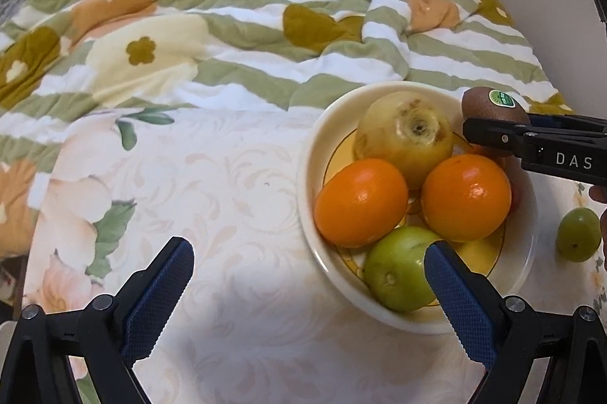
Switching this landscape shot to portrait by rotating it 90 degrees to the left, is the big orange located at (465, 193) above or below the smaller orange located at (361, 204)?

above

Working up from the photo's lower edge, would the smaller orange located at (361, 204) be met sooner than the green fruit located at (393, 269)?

no

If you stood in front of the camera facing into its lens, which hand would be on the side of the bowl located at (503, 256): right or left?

left

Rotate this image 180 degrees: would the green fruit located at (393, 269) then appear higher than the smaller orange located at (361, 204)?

yes

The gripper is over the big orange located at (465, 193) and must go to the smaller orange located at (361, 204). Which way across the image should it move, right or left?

left

